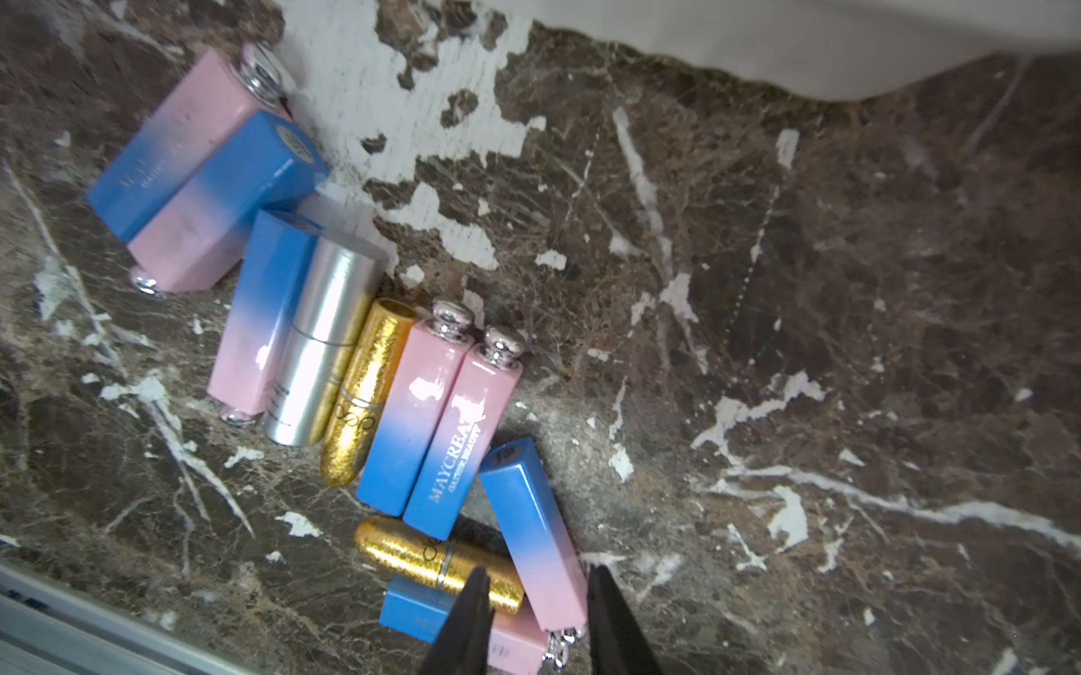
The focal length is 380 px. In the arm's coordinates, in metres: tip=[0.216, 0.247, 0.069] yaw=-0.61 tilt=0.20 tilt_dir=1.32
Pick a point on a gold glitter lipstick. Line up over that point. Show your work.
Gold glitter lipstick: at (409, 549)
Spot straight below the gripper: (550, 427)
Offset right in the picture: about -0.056 m
Offset up in the picture: about -0.045 m
Picture right, in the arm's axes = (cos(yaw), sin(yaw)) = (cos(-0.61), sin(-0.61)) = (0.820, -0.573)
Picture up, in the arm's axes = (-sin(yaw), cos(yaw)) = (0.573, 0.820)
Move = offset right * picture right + offset up * picture up = -0.056 * (0.820, -0.573) + (-0.045) * (0.573, 0.820) = (-0.072, -0.005) m
New position = tip + move = (0.216, 0.247) + (-0.072, -0.005) = (0.144, 0.242) m
Distance to move = sqrt((-0.072)^2 + (-0.005)^2) = 0.072 m
Lined up before moving (within 0.02 m)? 0.072 >= 0.02, so no
